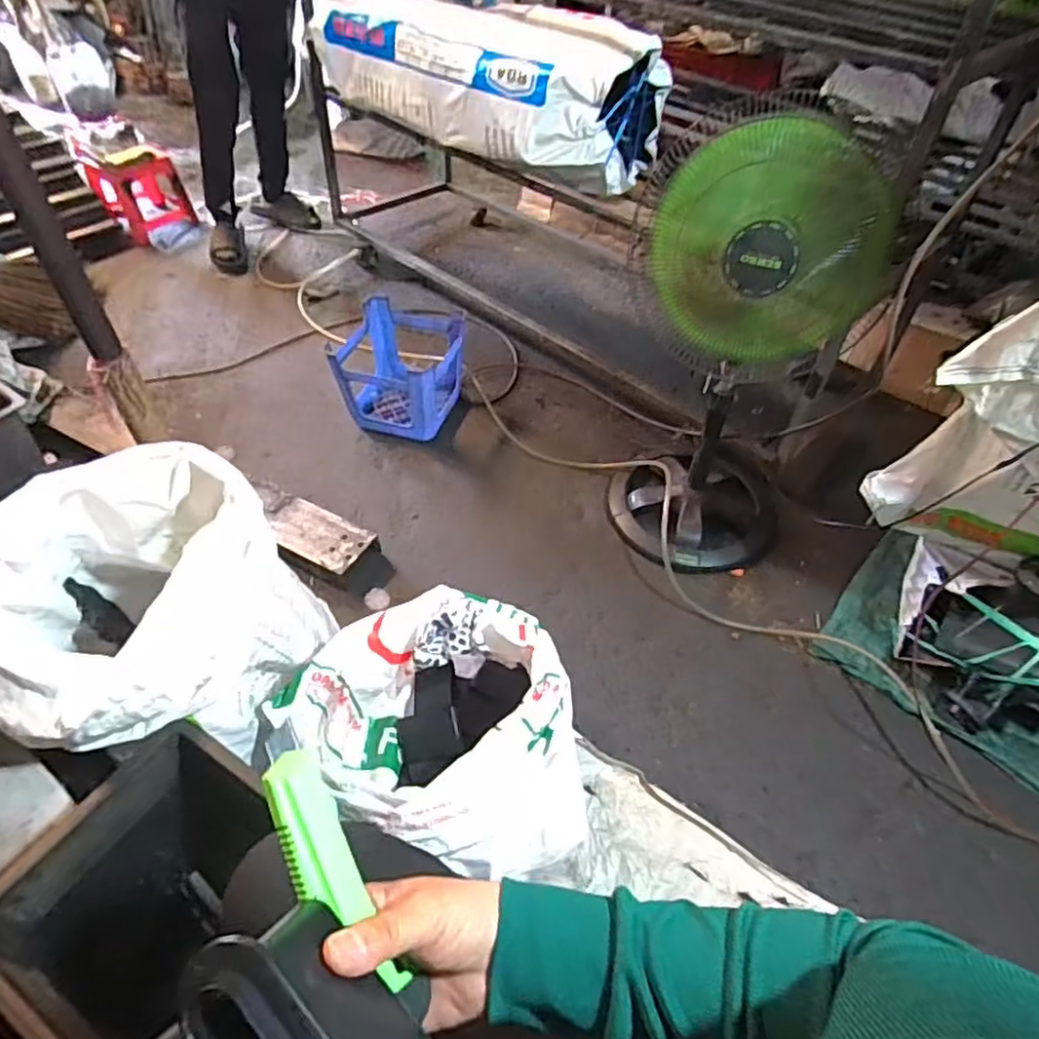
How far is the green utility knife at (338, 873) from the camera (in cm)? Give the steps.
Edge pixels: (289, 749), (393, 992)
Physical size parallel to the image plane ≈ 13.5 cm
Size in the image = √((393 - 289)² + (992 - 749)²) = 264 px
Focal length ≈ 660 px
Distance from the camera = focal length · physical size / size in the image = 660 · 13.5 / 264 = 33.8 cm
